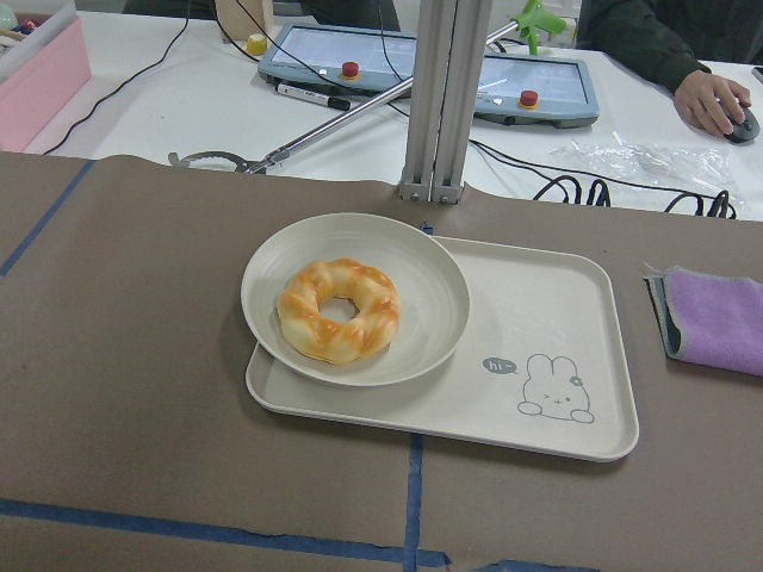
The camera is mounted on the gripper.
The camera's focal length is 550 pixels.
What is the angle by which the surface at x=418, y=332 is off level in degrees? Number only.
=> 2
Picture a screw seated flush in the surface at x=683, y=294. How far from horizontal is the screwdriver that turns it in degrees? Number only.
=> 83
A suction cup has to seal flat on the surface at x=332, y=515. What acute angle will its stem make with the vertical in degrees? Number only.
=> 0
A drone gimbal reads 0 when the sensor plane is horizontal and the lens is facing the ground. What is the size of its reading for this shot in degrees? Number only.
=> 44
